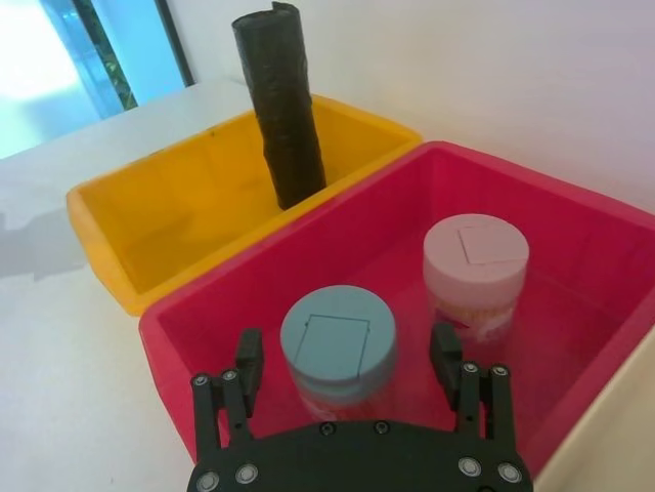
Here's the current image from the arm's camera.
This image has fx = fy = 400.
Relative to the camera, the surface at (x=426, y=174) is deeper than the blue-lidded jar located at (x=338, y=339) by 13.4cm.
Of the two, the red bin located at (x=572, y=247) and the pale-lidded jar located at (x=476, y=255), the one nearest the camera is the pale-lidded jar.
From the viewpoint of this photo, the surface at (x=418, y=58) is 36.0cm away.
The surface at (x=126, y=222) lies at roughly 35.5cm from the camera.
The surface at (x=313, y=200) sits 26.7cm from the camera.
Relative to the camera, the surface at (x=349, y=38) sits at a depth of 41.0cm.
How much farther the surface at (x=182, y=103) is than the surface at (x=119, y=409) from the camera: 34.8cm.
